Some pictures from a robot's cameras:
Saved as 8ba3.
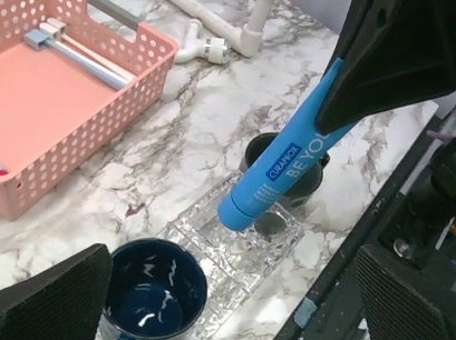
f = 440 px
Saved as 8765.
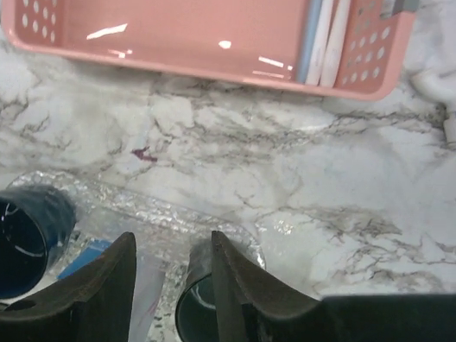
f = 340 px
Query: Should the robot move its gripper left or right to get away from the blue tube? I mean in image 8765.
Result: Left
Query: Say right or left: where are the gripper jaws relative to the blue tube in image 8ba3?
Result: Left
